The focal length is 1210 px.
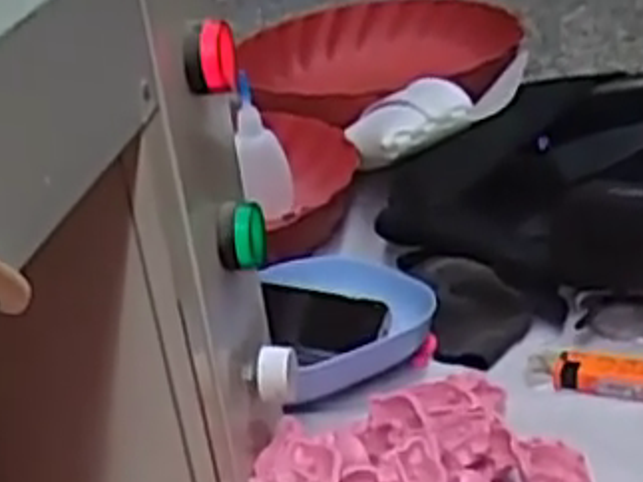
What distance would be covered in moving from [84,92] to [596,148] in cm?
44.1

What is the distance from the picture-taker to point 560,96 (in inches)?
31.62

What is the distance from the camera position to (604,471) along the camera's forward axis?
559 mm

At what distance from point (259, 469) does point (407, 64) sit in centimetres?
65.4

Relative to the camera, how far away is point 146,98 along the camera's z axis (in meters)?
0.427

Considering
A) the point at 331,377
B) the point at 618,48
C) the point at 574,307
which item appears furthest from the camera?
the point at 618,48

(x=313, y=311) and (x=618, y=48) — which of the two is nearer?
(x=313, y=311)

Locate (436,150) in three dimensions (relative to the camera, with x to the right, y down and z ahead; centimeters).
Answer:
(7.3, -5.7, 77.6)

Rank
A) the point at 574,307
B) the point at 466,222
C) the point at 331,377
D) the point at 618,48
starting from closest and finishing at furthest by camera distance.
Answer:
1. the point at 331,377
2. the point at 574,307
3. the point at 466,222
4. the point at 618,48

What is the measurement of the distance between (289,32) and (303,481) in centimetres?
69.6

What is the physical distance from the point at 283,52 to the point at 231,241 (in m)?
0.627

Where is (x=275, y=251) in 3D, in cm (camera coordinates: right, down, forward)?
(-2.8, 0.7, 73.6)

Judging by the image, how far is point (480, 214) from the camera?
76.9 cm

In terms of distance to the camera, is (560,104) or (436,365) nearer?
(436,365)

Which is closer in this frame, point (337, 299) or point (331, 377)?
point (331, 377)

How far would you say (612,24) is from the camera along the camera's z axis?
1142 mm

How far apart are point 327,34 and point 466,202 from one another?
412 mm

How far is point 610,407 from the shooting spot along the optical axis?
1.977 feet

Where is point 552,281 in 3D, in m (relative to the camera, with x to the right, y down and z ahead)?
(0.135, 0.024, 0.710)

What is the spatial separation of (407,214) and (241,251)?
26.6cm

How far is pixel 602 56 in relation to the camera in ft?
3.543

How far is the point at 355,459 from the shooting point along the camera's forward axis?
0.537 metres

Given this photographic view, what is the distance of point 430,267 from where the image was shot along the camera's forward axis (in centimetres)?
71.3
